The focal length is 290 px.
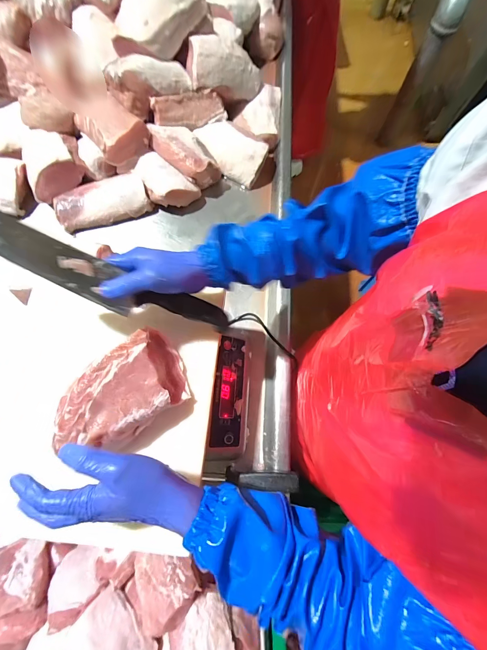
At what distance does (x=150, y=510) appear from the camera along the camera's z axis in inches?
10.50

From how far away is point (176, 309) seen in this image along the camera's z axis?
14.74 inches

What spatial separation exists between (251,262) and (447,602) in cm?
32.6

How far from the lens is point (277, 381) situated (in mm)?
542

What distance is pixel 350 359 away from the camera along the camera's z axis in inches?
10.94

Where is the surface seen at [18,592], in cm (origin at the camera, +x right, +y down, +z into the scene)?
(-44.8, 53.2, 57.4)

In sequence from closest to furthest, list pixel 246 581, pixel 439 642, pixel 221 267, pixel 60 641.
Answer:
1. pixel 439 642
2. pixel 246 581
3. pixel 221 267
4. pixel 60 641

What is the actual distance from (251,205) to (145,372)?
1.687 feet

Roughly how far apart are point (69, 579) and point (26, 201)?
0.82 meters

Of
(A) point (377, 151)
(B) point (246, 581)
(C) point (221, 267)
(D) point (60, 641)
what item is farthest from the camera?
(A) point (377, 151)

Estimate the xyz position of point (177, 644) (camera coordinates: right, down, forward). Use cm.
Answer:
(-12.2, 59.0, 53.4)

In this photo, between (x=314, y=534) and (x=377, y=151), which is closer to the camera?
(x=314, y=534)

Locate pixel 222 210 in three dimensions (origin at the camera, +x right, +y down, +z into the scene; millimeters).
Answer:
(-51, -274, 690)

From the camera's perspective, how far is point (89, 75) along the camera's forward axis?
66.0cm

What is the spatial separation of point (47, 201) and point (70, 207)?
0.176ft

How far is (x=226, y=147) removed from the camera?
670 mm

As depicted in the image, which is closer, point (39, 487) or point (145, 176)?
point (39, 487)

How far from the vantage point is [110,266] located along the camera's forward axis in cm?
34.0

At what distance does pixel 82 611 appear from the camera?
557 millimetres

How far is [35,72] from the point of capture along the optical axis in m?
0.68

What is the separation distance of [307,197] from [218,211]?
1280 mm

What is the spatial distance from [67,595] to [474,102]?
2.33 m
